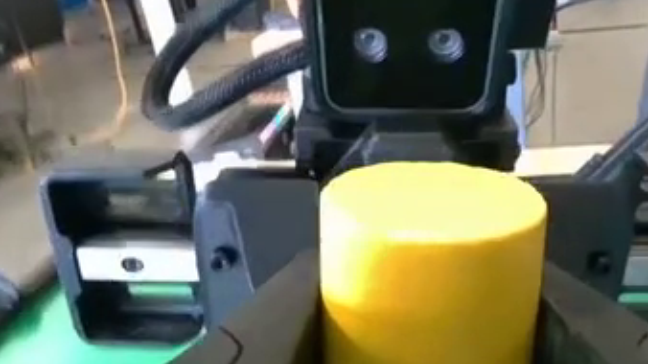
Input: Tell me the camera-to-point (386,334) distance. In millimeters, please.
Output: 77
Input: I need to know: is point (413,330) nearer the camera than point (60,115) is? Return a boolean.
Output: true
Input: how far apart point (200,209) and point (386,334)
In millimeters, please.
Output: 71
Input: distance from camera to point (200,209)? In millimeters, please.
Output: 138
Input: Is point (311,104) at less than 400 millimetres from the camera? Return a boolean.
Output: true
